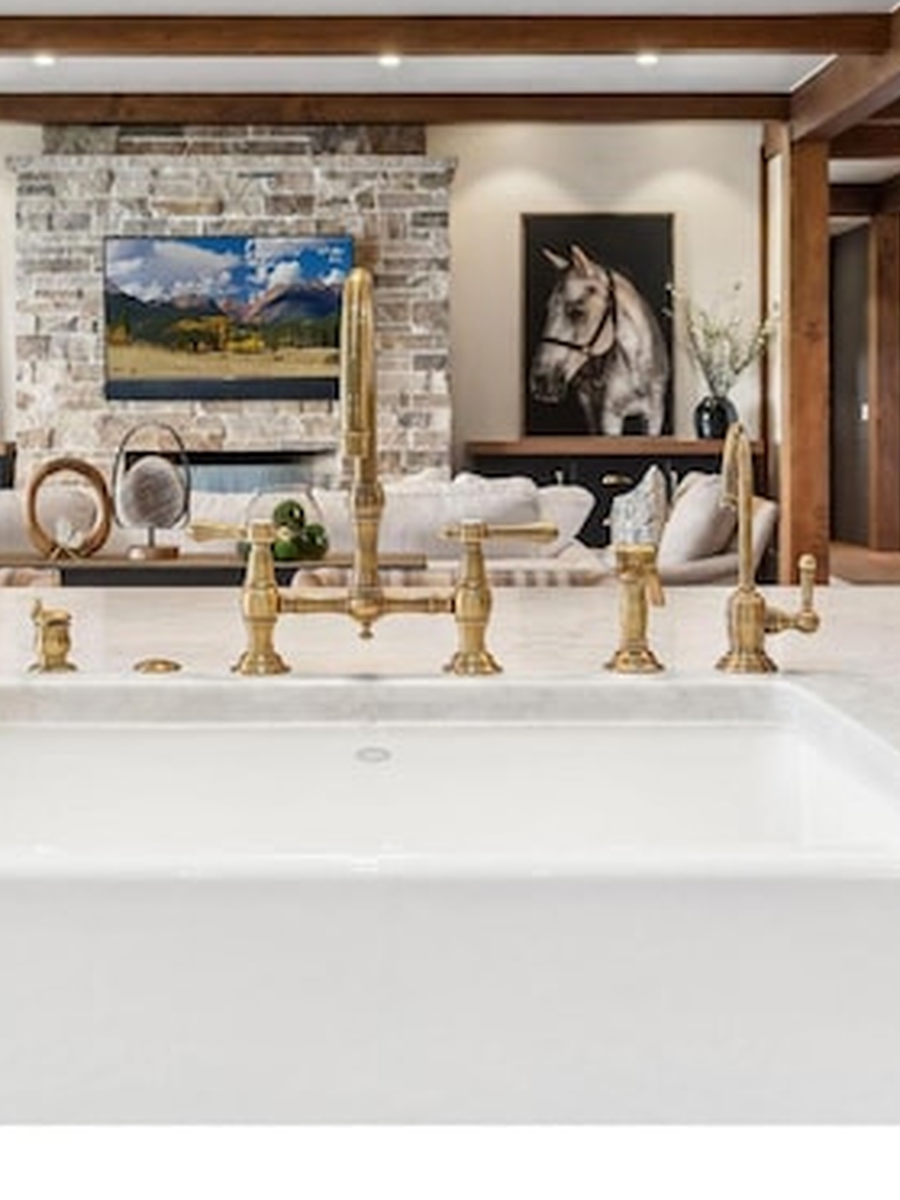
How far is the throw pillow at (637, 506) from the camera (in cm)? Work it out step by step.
Opposite edges: (654, 464), (654, 546)
True size ≈ 29.0 cm
Apparent size = 546 − 464 = 82 px
Focal length ≈ 1750 px
Depth = focal length × true size ÷ apparent size = 1750 × 29.0 ÷ 82 = 618.9 cm
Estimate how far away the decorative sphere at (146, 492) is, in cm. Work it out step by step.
Opposite edges: (152, 454), (152, 531)
True size ≈ 19.6 cm
Apparent size = 531 − 454 = 77 px
Depth = focal length × true size ÷ apparent size = 1750 × 19.6 ÷ 77 = 445.5 cm
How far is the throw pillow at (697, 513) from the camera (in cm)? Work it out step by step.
Opposite edges: (696, 471), (696, 560)
True size ≈ 28.0 cm
Apparent size = 560 − 471 = 89 px
Depth = focal length × true size ÷ apparent size = 1750 × 28.0 ÷ 89 = 550.6 cm
